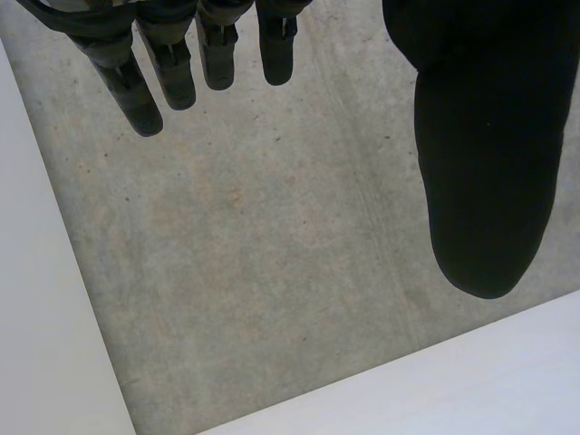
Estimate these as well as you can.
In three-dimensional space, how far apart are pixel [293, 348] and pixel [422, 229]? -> 35 centimetres
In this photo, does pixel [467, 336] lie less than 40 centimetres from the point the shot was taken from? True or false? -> false
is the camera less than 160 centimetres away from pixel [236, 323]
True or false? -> true
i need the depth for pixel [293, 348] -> 69 centimetres
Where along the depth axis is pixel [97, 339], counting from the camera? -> 65 centimetres
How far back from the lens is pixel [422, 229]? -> 72 centimetres
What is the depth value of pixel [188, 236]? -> 68 centimetres
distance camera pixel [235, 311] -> 69 centimetres
